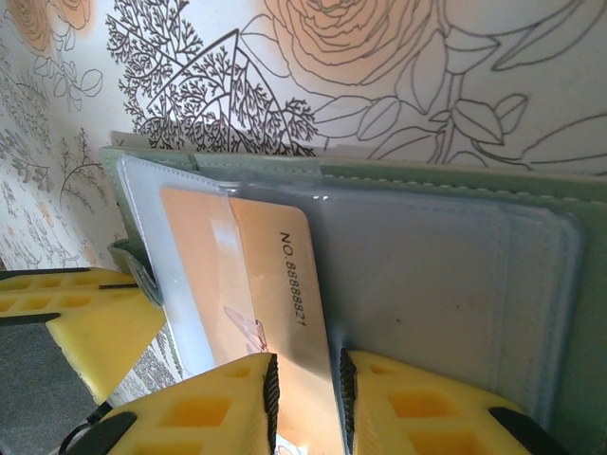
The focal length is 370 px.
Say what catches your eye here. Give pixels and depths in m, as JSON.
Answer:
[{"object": "orange card", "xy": [285, 313], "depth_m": 0.095}]

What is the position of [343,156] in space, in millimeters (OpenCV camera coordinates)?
(8, -15, 77)

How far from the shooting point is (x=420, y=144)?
6.6cm

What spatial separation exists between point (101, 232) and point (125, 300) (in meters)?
0.07

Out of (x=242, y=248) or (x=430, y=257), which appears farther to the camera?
(x=242, y=248)

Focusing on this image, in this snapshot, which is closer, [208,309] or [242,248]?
[242,248]

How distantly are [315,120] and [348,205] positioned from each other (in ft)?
0.07

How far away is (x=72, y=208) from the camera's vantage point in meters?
0.20

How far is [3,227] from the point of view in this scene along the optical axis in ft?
1.18

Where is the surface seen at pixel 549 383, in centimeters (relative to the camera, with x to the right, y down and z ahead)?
(4.1, 2.7, 6.2)

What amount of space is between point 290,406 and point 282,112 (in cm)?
8.6

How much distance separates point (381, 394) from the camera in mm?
69

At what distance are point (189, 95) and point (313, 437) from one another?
10.7 cm

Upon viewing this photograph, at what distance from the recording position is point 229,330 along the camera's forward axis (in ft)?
0.38

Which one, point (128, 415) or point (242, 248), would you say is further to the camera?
point (242, 248)

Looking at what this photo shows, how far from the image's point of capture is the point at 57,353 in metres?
0.12

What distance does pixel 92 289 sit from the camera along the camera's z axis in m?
0.14

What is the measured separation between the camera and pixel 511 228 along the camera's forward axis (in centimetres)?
5.6
